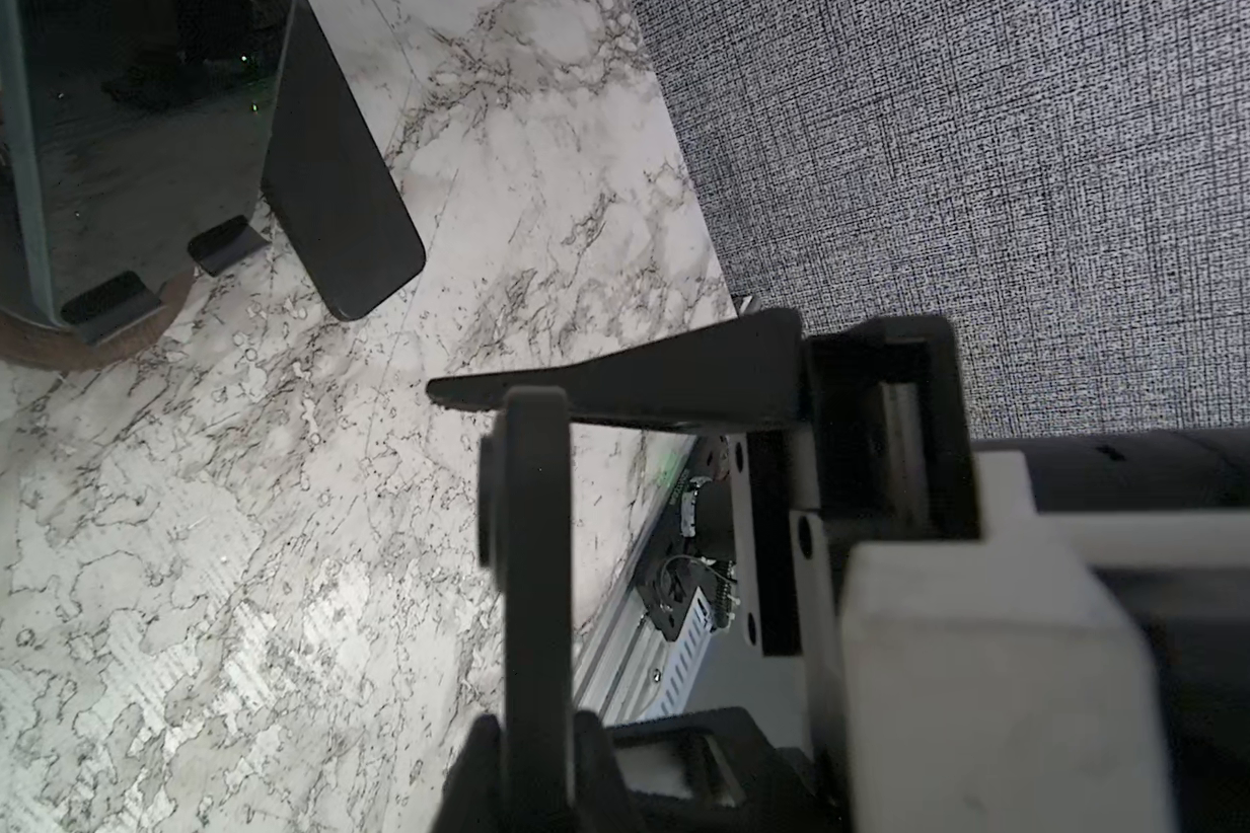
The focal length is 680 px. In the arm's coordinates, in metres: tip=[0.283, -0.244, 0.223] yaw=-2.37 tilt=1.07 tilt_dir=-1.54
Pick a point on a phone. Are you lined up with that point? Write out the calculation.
Phone: pixel (528, 563)
Going straight down, the gripper lands at: (19, 636)
Gap right in the picture ≈ -0.012 m, ignoring height (the point only appears right of the landing spot because of the viewpoint)
Gap up in the picture ≈ 0.025 m
Picture right, in the arm's axes = (cos(yaw), sin(yaw)) = (cos(-2.37), sin(-2.37)) = (-0.717, -0.697)
Picture up, in the arm's axes = (-sin(yaw), cos(yaw)) = (0.697, -0.717)
Move = gap right * picture right + gap up * picture up = -0.012 * (-0.717, -0.697) + 0.025 * (0.697, -0.717) = (0.026, -0.010) m
Target = tip + move = (0.283, -0.244) + (0.026, -0.010) = (0.309, -0.254) m
Length of the move = sqrt(0.026^2 + (-0.010)^2) = 0.028 m
Lined up (within 0.02 m)? 0.028 >= 0.02, so no
